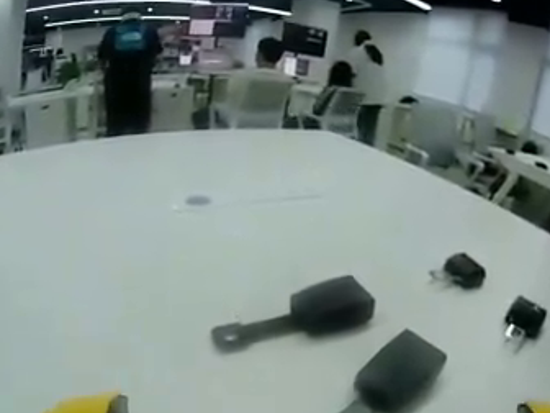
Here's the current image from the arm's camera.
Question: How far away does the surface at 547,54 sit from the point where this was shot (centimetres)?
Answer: 297.9 centimetres.

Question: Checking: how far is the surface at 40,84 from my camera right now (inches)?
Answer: 156.9 inches.

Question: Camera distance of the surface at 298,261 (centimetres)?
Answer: 43.3 centimetres.

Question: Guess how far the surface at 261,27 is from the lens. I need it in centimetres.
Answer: 615.7 centimetres.

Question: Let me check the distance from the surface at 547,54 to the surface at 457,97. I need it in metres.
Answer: 1.525 metres.

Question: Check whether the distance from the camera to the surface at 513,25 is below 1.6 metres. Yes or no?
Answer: No.

